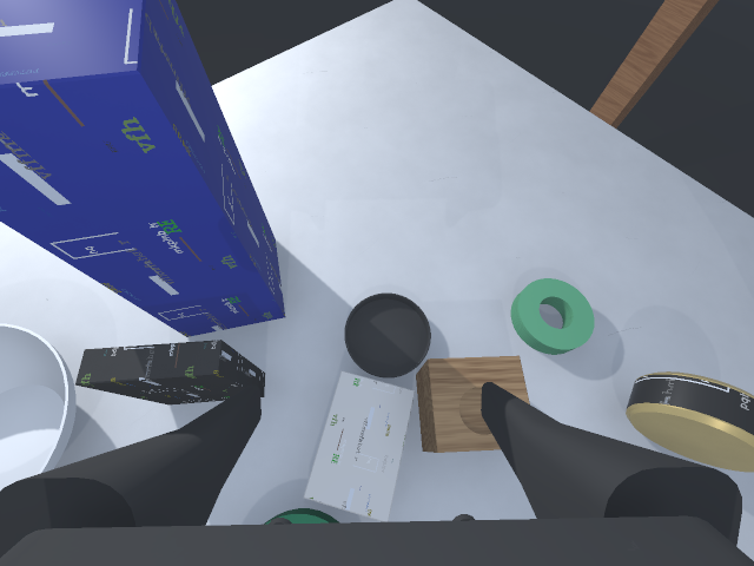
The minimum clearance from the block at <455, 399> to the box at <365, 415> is 0.5 cm.
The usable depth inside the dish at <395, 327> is 1.0 cm.
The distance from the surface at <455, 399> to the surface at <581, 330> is 15.6 cm.
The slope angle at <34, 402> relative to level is 0 degrees.
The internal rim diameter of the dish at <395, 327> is 7.7 cm.
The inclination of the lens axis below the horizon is 65 degrees.
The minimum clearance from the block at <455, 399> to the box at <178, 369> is 13.4 cm.
